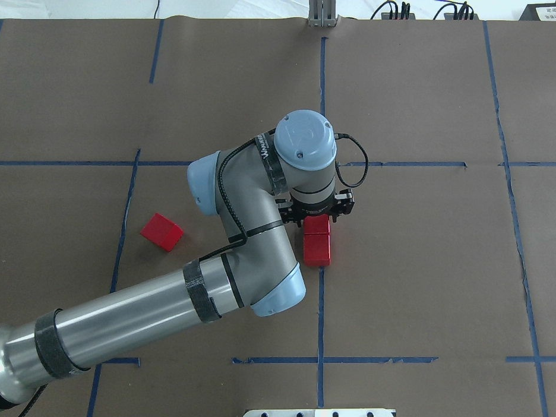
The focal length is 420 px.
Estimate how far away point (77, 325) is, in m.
0.472
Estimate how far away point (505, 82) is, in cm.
97.7
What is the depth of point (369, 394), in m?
0.735
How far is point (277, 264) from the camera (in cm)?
52.5
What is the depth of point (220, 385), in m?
0.738
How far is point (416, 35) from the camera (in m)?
1.024
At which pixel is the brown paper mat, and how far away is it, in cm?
(526, 243), 83.5 cm
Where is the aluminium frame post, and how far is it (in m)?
(321, 13), 0.992 m
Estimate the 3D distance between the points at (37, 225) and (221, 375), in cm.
49.0
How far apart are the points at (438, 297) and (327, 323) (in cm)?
21.9
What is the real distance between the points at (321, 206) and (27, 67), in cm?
84.2
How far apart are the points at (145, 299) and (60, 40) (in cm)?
86.5
